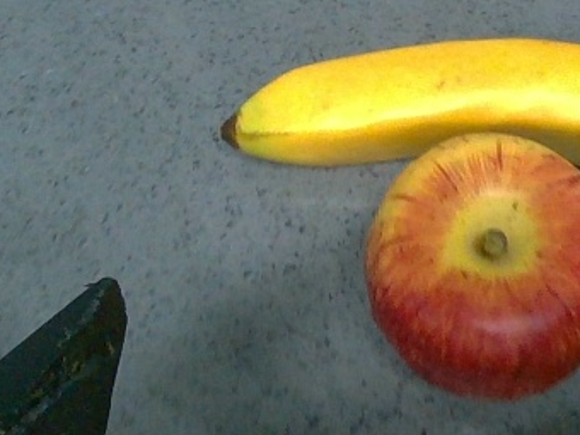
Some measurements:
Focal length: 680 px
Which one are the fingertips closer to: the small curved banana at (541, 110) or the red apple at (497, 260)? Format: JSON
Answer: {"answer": "red apple"}
